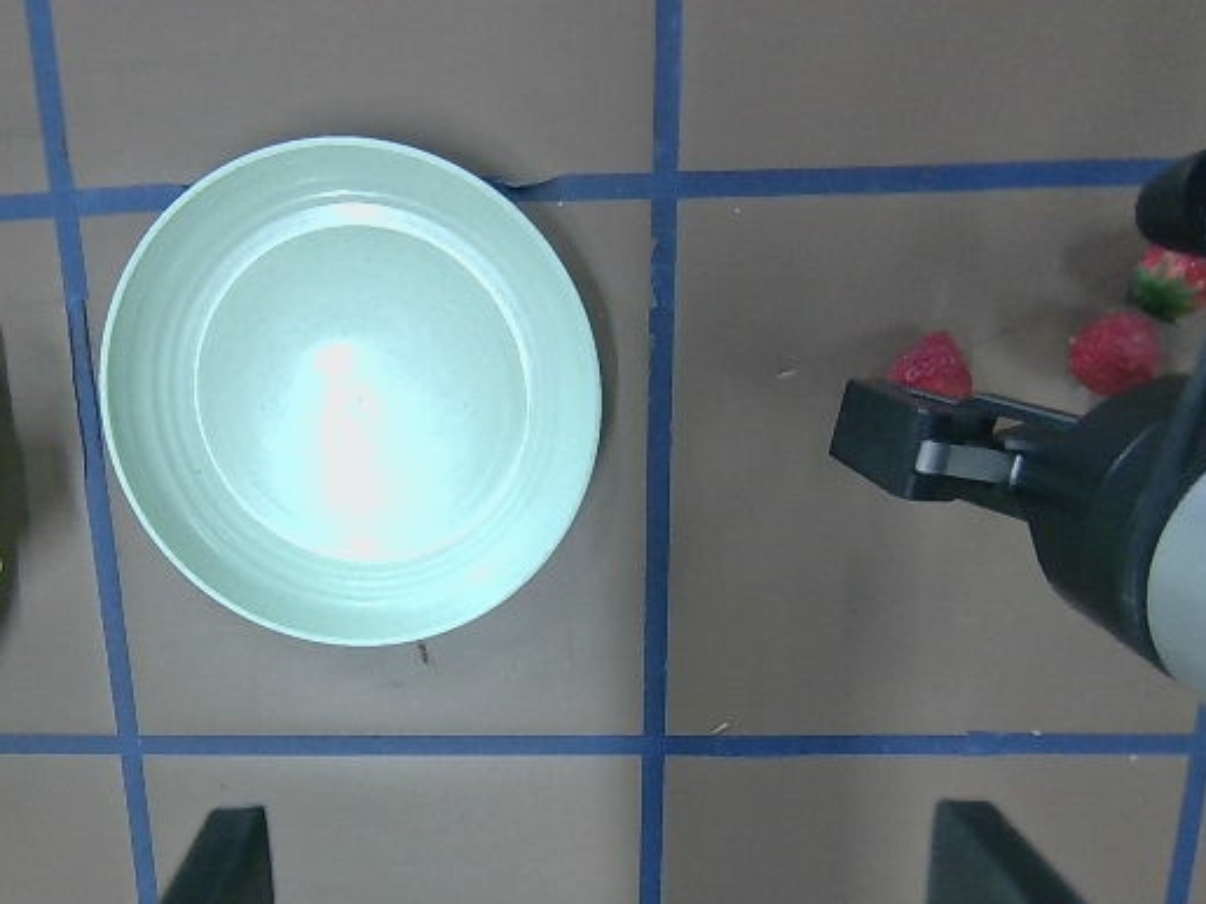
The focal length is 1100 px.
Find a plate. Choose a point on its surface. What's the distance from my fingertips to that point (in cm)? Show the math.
Where the fingertips would meet: at (598, 824), depth ≈ 15.9 cm
Plate: at (352, 368), depth ≈ 44.1 cm
Forward = object depth - fingertip depth = 44.1 - 15.9 = 28.2 cm
Right of the fingertips ≈ -7.9 cm
Down from the fingertips ≈ -11.5 cm
Straight-line distance = sqrt(forward^2 + right^2 + down^2) = sqrt(28.2^2 + (-7.9)^2 + (-11.5)^2) = 31.5 cm
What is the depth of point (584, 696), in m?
0.483
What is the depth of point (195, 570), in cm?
44.7
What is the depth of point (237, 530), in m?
0.456
